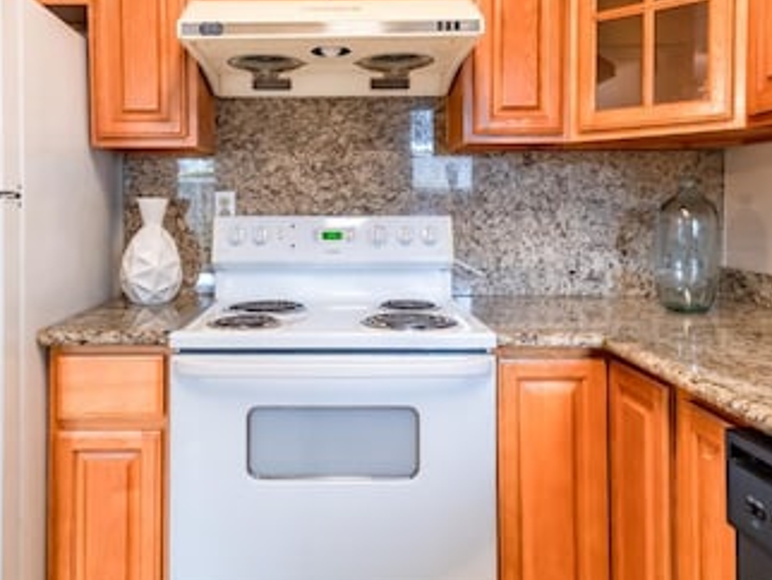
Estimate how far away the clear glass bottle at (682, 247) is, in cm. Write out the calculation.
Opposite edges: (688, 180), (685, 313)
Physical size ~ 39.3 cm
Apparent size = sqrt((688 - 685)**2 + (313 - 180)**2) = 133 px
Focal length ~ 680 px
Distance from the camera = focal length * physical size / apparent size = 680 * 39.3 / 133 = 200.9 cm
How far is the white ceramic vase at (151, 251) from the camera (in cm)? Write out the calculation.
Opposite edges: (151, 196), (151, 306)
Physical size ~ 32.8 cm
Apparent size = 306 - 196 = 110 px
Distance from the camera = focal length * physical size / apparent size = 680 * 32.8 / 110 = 202.8 cm
